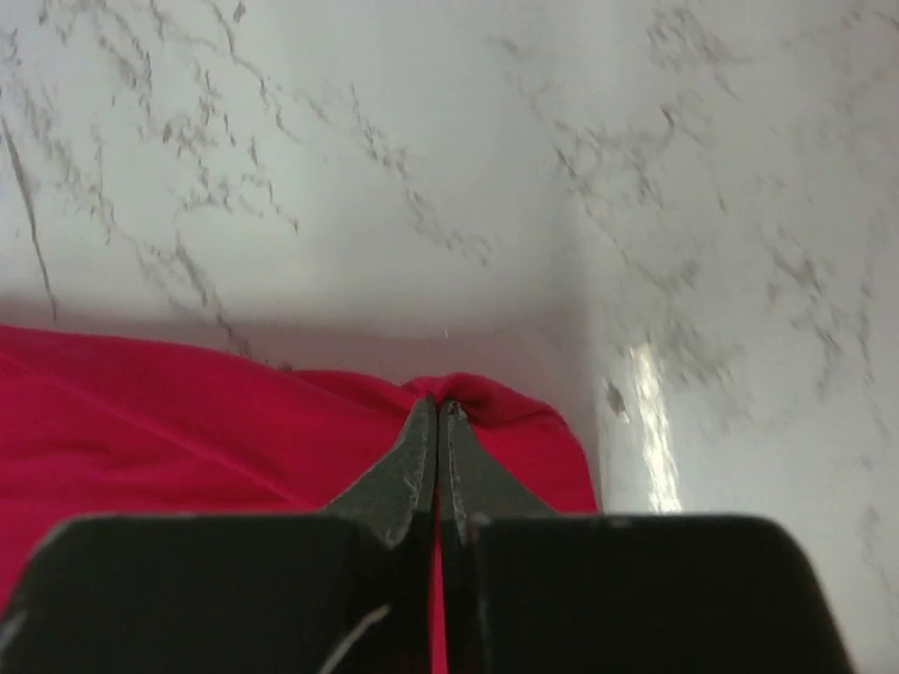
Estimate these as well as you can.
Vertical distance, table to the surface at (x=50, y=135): 0.0 cm
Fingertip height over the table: 6.0 cm
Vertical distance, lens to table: 20.0 cm
